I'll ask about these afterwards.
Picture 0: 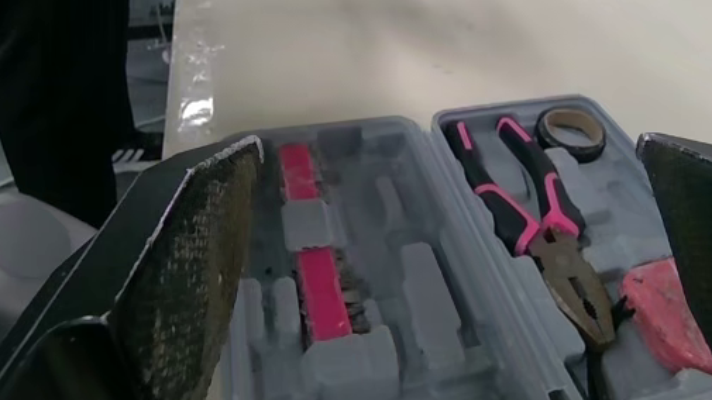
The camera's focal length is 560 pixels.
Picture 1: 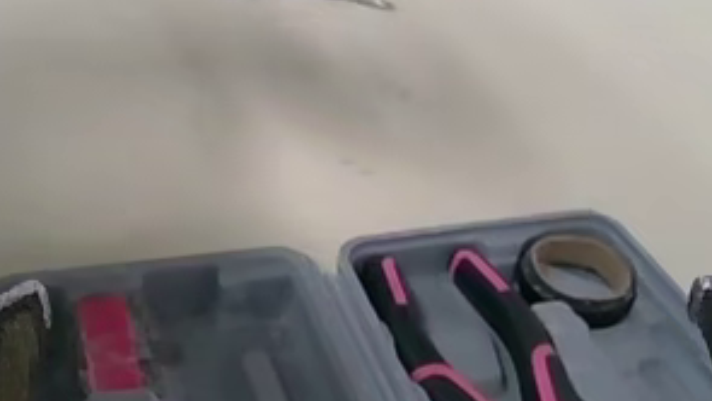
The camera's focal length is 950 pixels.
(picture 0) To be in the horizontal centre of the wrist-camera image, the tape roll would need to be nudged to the left.
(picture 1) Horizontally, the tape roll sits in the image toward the right.
